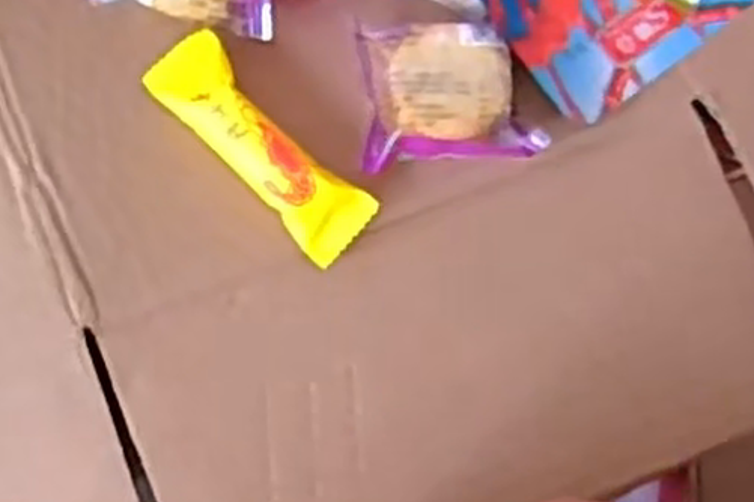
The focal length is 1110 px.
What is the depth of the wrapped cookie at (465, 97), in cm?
36.6
